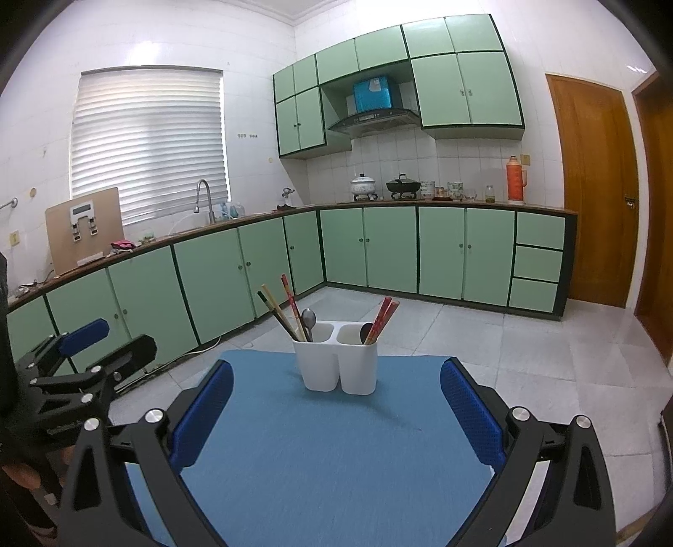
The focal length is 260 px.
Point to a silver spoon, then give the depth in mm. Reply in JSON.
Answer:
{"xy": [309, 319], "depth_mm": 493}

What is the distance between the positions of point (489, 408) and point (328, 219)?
2313 mm

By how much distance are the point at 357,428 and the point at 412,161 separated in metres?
2.361

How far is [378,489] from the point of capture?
27.0 centimetres

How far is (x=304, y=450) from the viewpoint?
351 millimetres

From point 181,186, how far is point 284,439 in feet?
6.826

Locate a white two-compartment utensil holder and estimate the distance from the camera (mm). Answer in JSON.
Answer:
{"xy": [337, 358], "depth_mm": 437}

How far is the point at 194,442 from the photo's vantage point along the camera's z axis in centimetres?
7.4

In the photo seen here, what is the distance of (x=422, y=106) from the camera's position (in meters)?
1.514

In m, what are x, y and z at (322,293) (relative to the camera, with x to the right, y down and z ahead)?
(-0.136, 0.057, 2.413)

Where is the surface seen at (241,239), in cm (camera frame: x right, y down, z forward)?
(-66.3, -32.8, 168.5)

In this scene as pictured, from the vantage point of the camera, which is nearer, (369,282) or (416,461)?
(416,461)

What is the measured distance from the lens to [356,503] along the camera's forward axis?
0.829 feet

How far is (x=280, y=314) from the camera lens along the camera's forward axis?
431 millimetres

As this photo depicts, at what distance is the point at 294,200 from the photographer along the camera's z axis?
2724 mm

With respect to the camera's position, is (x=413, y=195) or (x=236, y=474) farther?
(x=413, y=195)

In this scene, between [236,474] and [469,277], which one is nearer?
[236,474]

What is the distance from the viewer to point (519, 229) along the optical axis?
4.523 feet

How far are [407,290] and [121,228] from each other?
2.155 m

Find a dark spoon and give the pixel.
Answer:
[365,333]

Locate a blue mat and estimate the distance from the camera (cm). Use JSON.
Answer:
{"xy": [332, 446], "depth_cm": 35.6}
